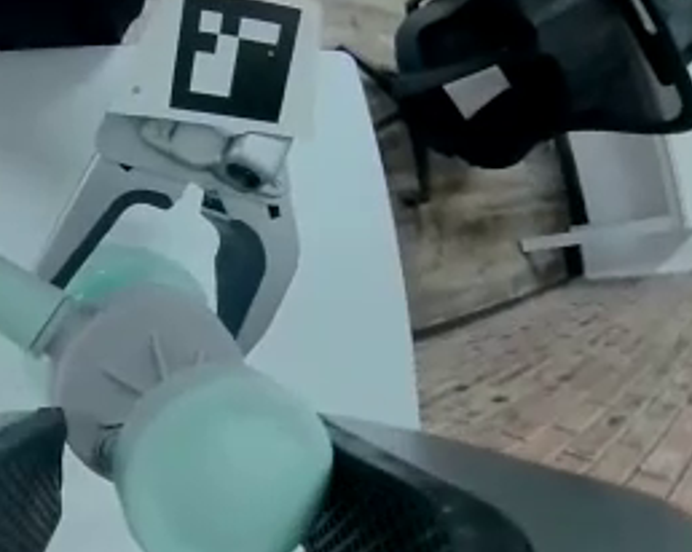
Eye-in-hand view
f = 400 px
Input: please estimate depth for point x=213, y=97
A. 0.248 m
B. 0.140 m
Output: B
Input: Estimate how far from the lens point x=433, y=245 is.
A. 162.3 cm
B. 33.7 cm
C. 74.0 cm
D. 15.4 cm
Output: A
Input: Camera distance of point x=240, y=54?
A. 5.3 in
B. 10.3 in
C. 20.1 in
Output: A
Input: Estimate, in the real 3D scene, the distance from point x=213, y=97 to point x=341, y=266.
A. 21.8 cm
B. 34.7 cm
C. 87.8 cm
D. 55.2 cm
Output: B
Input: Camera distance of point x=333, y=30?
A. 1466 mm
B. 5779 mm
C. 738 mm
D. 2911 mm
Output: A
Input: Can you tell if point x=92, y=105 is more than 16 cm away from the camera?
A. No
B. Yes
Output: B
